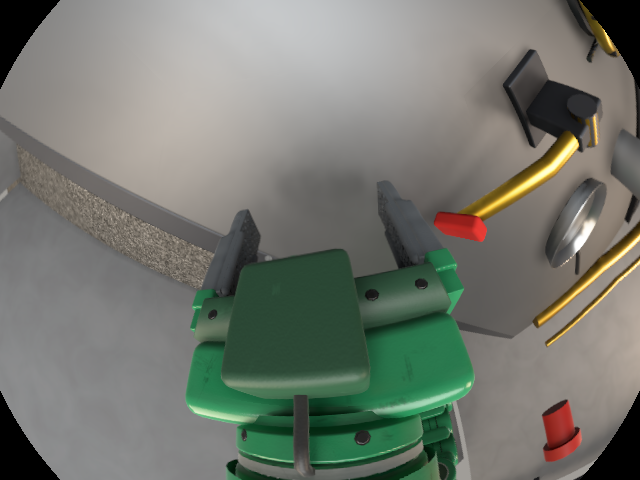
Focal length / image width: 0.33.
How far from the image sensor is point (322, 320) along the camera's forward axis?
1.64 inches

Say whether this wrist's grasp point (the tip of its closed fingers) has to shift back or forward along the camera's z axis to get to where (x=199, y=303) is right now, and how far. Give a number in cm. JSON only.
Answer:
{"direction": "back", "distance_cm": 6.7}

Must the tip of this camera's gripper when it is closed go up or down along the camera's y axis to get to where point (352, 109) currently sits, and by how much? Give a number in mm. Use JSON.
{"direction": "up", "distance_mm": 84}

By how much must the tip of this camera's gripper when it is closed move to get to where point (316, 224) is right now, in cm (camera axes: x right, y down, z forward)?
(0.0, 0.6, 7.0)

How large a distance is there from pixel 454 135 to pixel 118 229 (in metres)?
1.890

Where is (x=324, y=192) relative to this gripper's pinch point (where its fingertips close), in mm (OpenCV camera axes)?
(8, -24, 45)

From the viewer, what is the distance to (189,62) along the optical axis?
0.107 meters

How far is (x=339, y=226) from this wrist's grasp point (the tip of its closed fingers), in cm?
7.9

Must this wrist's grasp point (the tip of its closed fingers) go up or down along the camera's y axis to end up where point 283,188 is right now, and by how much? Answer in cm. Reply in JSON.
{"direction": "up", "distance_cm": 2.7}

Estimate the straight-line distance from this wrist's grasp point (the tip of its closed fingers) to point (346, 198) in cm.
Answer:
6.3

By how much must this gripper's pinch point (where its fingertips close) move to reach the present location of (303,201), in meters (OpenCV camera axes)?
(-0.012, -0.016, 0.051)

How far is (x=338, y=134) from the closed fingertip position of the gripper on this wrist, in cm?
7.0

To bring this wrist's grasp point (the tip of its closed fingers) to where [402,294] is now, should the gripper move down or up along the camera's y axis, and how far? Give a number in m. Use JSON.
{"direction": "down", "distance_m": 0.040}

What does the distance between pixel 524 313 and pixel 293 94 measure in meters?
1.167

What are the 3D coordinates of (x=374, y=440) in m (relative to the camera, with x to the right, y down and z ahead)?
(0.013, 0.046, 0.032)

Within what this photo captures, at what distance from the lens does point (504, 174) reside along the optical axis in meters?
0.188

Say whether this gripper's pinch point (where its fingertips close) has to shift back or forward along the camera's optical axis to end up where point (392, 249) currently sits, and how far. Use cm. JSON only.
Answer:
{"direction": "back", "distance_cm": 3.1}

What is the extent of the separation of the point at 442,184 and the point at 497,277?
0.323 metres

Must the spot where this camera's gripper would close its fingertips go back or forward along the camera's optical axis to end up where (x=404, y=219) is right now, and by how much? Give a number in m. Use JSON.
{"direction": "back", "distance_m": 0.049}

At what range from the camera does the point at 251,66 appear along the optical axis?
0.120 m
